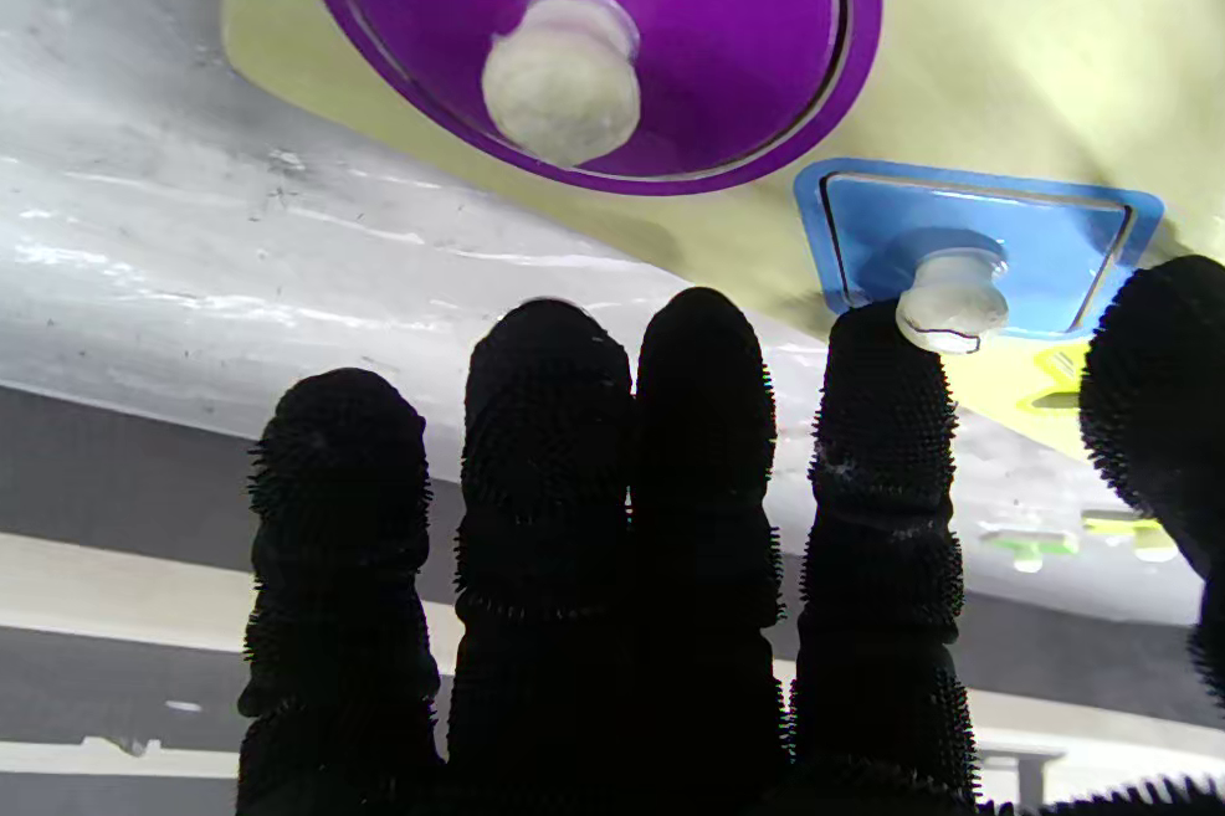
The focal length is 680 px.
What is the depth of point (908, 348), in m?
0.101
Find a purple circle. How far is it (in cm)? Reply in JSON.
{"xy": [753, 19], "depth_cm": 5.9}
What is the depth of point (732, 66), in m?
0.064
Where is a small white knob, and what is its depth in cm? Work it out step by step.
Location: (952, 311)
Opposite edges: (900, 301), (1005, 301)
Span in pixels = 1005 - 900 = 105 px
Physical span ~ 1.3 cm
Distance = focal length * physical span / span in pixels = 680 * 1.3 / 105 = 8.4 cm
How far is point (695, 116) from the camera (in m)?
0.071
